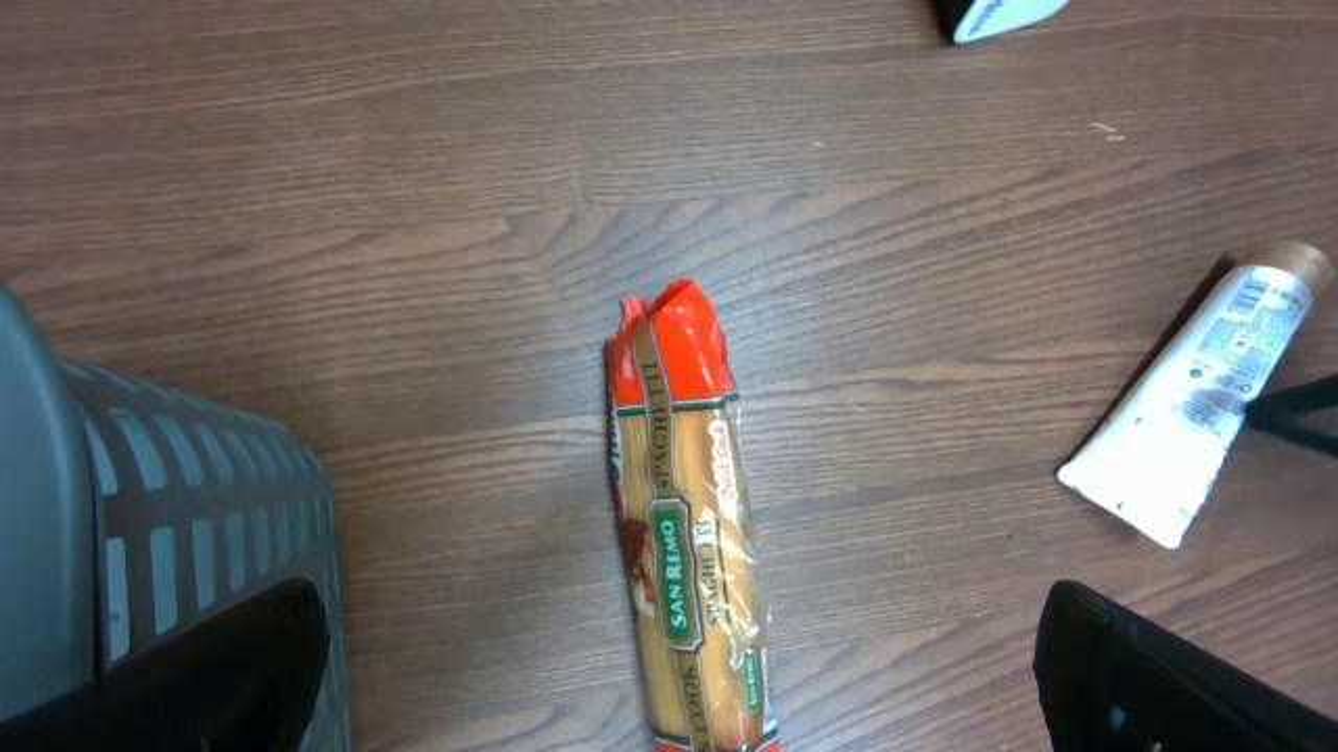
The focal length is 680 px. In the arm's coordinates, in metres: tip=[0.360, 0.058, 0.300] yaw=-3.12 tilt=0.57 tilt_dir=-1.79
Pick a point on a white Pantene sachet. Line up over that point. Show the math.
White Pantene sachet: at (1144, 466)
Where the gripper would land: (592, 484)
Error right in the picture: about 0.344 m
Error up in the picture: about 0.012 m
Picture right, in the arm's axes = (cos(yaw), sin(yaw)) = (cos(-3.12), sin(-3.12)) = (-1.000, -0.022)
Picture up, in the arm's axes = (-sin(yaw), cos(yaw)) = (0.022, -1.000)
Move = error right * picture right + error up * picture up = 0.344 * (-1.000, -0.022) + 0.012 * (0.022, -1.000) = (-0.344, -0.020) m
Goal = tip + move = (0.360, 0.058) + (-0.344, -0.020) = (0.016, 0.038) m
Distance to move = sqrt((-0.344)^2 + (-0.020)^2) = 0.345 m
Lined up before moving (within 0.02 m)? 0.345 >= 0.02, so no
